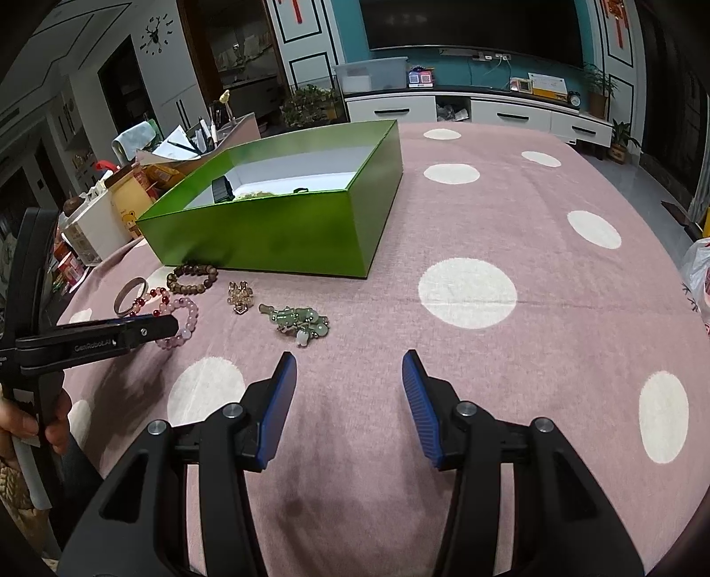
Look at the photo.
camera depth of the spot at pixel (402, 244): 23.0cm
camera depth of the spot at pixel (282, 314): 17.8cm
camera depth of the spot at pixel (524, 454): 6.0cm
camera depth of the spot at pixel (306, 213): 17.5cm
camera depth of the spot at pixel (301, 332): 17.4cm
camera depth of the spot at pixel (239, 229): 20.4cm
